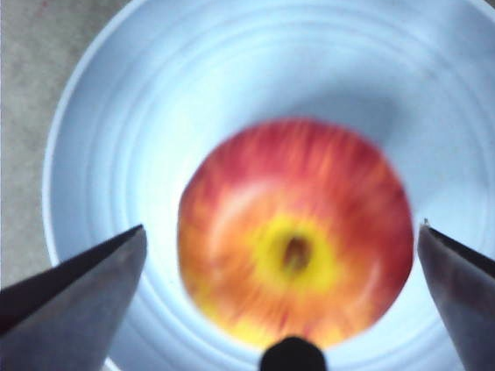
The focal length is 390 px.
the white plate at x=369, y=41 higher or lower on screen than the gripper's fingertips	Higher.
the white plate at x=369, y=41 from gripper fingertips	8.1 centimetres.
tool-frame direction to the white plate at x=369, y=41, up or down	Up.
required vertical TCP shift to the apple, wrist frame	Up: 1.4 centimetres.
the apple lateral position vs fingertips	Right: 0.2 centimetres.
